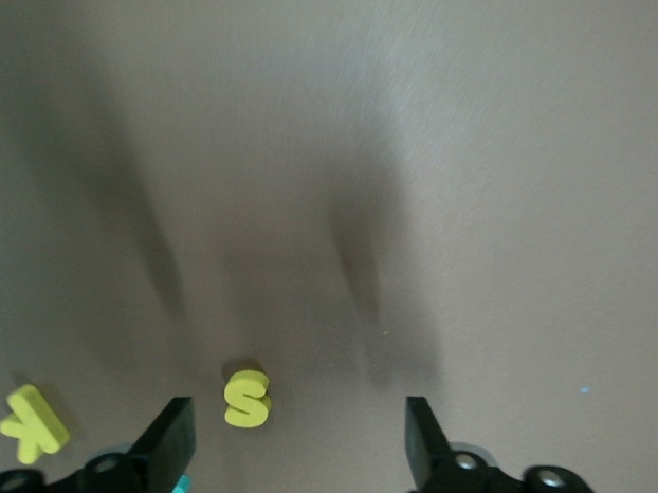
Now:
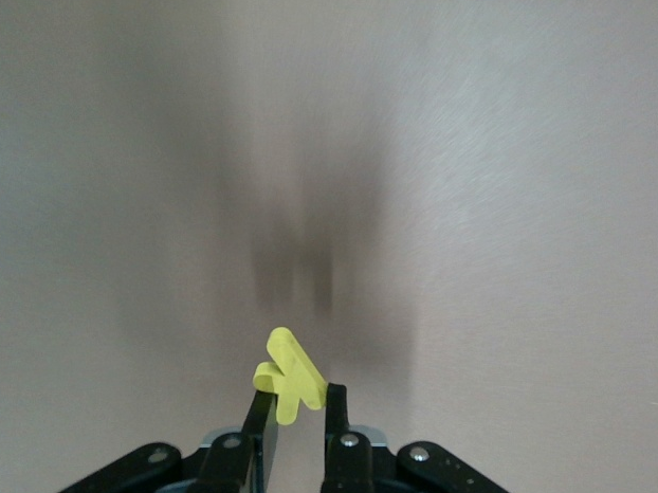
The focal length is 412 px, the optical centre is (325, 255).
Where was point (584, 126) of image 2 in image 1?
[200, 79]
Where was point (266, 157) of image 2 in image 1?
out of view
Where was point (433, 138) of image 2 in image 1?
[66, 129]
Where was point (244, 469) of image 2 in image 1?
on the gripper
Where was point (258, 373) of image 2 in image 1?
moved
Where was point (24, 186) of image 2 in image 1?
out of view
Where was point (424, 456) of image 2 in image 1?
on the gripper
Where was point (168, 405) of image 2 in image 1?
out of view
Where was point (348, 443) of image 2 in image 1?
on the gripper
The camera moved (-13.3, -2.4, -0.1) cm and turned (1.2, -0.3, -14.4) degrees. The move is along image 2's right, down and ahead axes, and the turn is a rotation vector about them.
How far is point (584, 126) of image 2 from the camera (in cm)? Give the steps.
Same point in image 1: (200, 79)
Lens distortion: small
With the camera's turn undone = (200, 79) rotated by (-1.2, 0.3, 14.4) degrees = (250, 64)
Parallax in x = 250 - 584 = -334 px
Pixels from centre = 250 - 325 = -75 px
Depth = (focal length * move right - pixels from centre * move ahead) / parallax = (412 * (-13.3) - (-75) * (-0.1)) / (-334) = (-5479.6 - 7.5) / (-334) = -5487.1 / (-334) = 16.4 cm
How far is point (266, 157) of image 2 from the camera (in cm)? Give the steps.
Same point in image 1: out of view, so can't triangulate
Depth: about 17.6 cm
